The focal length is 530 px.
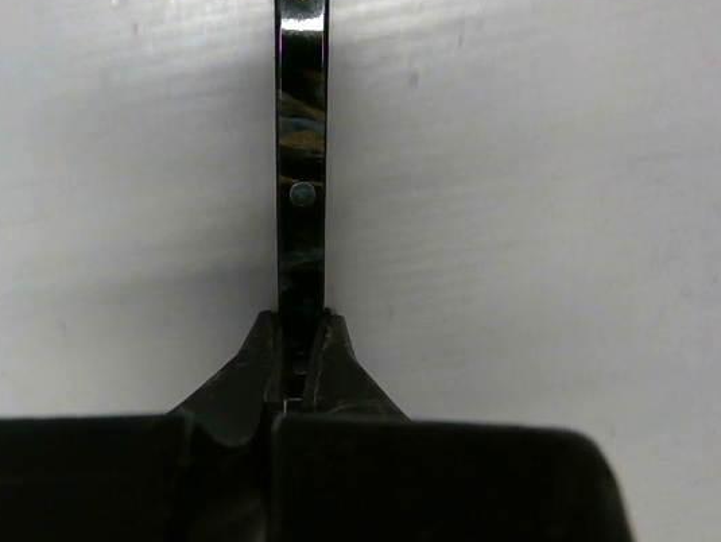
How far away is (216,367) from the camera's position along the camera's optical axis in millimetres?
150

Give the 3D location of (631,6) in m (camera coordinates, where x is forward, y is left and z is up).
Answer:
(0.128, -0.064, 0.063)

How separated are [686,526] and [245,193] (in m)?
0.195

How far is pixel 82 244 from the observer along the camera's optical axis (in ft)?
0.433

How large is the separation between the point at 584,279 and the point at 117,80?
0.133 m

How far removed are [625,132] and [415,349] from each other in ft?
0.262

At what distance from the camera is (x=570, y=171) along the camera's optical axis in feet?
0.463

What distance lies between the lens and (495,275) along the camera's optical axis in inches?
5.90

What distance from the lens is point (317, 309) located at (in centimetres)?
13.3

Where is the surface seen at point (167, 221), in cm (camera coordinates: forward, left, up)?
(13.3, 4.9, 1.3)

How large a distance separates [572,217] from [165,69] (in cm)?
11.1

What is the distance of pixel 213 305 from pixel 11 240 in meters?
0.054

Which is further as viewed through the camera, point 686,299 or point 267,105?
point 686,299

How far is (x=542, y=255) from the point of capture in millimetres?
149

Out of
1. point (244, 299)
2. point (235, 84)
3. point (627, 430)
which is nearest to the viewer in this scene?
point (235, 84)

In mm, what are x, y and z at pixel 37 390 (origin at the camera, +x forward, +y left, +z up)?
(146, 93, -34)

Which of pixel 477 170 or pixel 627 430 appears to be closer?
pixel 477 170

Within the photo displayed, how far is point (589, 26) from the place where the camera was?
12.8 centimetres

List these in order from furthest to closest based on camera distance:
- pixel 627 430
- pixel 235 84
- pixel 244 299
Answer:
pixel 627 430 > pixel 244 299 > pixel 235 84

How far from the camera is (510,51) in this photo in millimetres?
128

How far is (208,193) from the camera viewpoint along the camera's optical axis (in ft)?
0.431

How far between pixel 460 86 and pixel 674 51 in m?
0.053

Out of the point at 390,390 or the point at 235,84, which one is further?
the point at 390,390
